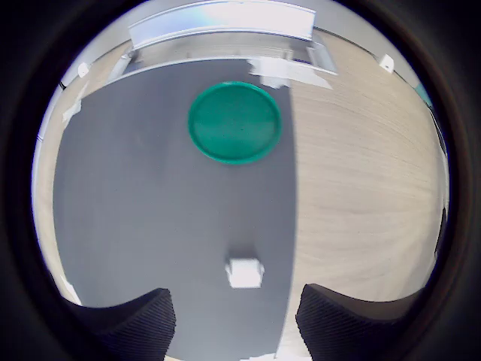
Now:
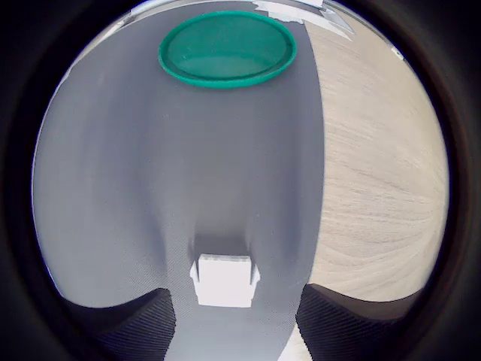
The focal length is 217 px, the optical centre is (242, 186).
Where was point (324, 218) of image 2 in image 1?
[299, 236]
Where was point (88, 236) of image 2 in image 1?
[147, 257]
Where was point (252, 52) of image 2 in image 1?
[252, 132]
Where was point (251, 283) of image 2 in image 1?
[258, 274]
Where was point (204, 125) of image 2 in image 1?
[227, 189]
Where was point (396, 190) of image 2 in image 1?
[357, 213]
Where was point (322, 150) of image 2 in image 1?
[296, 198]
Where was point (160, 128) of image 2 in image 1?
[200, 190]
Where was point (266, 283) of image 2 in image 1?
[268, 274]
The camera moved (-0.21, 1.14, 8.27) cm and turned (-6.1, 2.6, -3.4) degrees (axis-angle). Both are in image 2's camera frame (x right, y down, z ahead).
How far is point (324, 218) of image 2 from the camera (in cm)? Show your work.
Match in image 1: (299, 236)
Lens distortion: too large to triangulate
Estimated depth ≈ 9.9 cm
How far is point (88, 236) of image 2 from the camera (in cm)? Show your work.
Match in image 1: (147, 257)
Lens distortion: too large to triangulate
Estimated depth ≈ 9.0 cm
